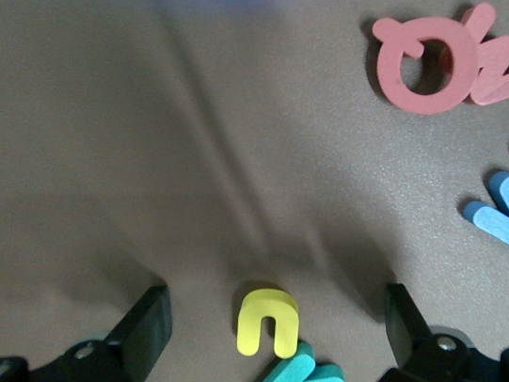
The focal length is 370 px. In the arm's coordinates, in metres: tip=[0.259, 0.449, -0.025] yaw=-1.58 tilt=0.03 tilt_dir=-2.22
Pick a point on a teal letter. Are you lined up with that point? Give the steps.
Teal letter: pixel (303, 368)
Spot straight below the gripper: (279, 290)
Error right in the picture ≈ 0.010 m
Error up in the picture ≈ -0.019 m
Picture right, in the arm's axes = (cos(yaw), sin(yaw)) = (cos(-1.58), sin(-1.58)) = (-0.009, -1.000)
Picture up, in the arm's axes = (-sin(yaw), cos(yaw)) = (1.000, -0.009)
Move = error right × picture right + error up × picture up = 0.010 × (-0.009, -1.000) + (-0.019) × (1.000, -0.009) = (-0.019, -0.010) m
Target = tip + move = (0.259, 0.449) + (-0.019, -0.010) = (0.240, 0.439) m
Distance to move = √((-0.019)² + (-0.010)²) = 0.021 m
Lined up (within 0.02 m)? 0.021 ≥ 0.02, so no
